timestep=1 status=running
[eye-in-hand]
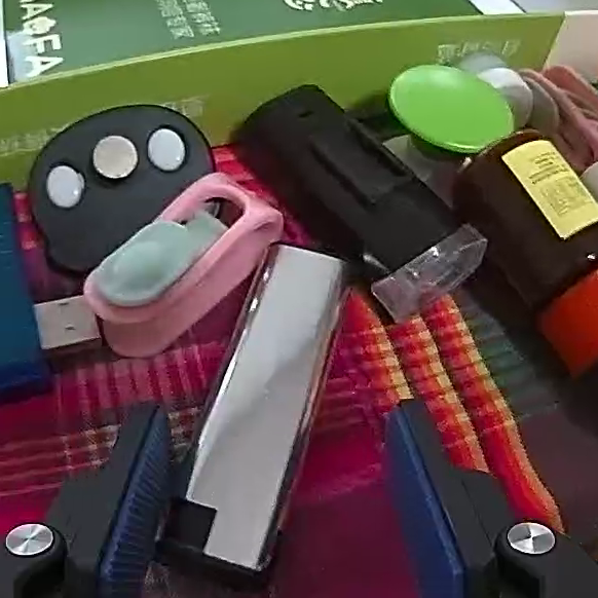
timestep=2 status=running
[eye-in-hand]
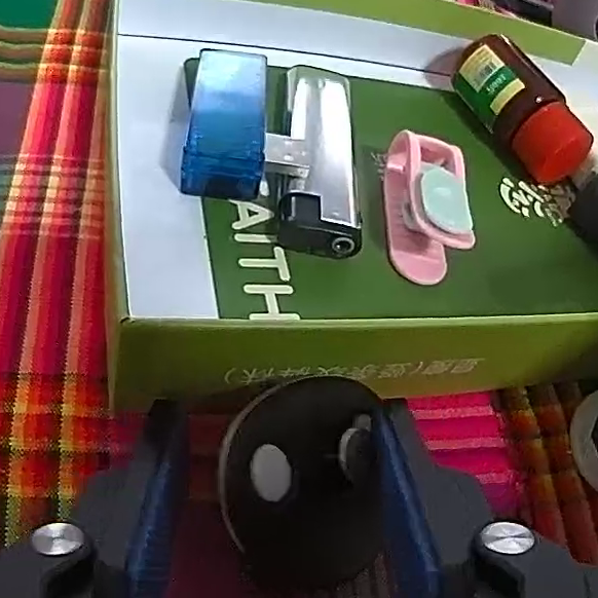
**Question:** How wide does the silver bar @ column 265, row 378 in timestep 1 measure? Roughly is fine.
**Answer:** About 21 mm.

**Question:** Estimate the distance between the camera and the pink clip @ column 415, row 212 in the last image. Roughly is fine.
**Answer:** About 162 mm.

